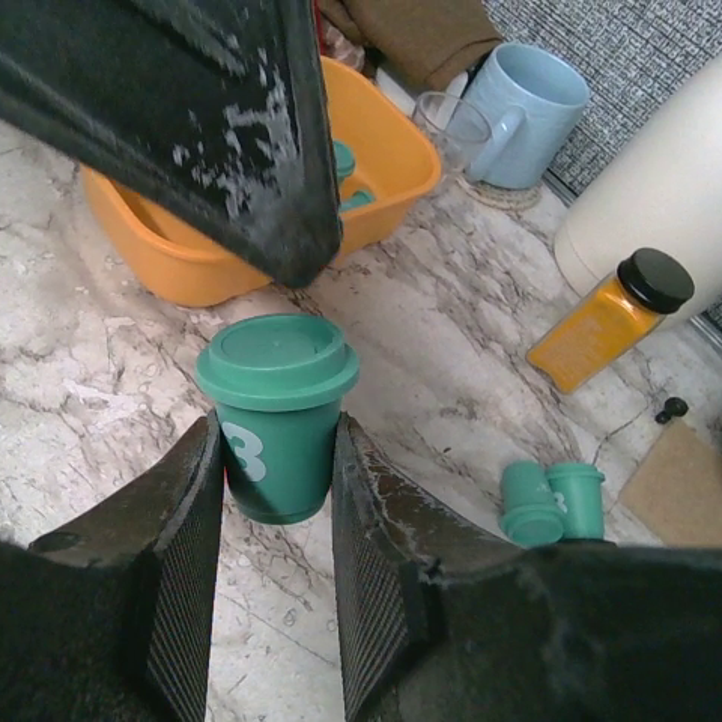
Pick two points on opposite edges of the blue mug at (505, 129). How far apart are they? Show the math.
Actual size ~ 13.7 cm
Edge pixels: (472, 181), (555, 55)
Size in the image = sqrt((555 - 472)**2 + (181 - 55)**2) = 151 px
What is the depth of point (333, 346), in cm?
12.7
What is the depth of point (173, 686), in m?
0.072
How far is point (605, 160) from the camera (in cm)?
58.7
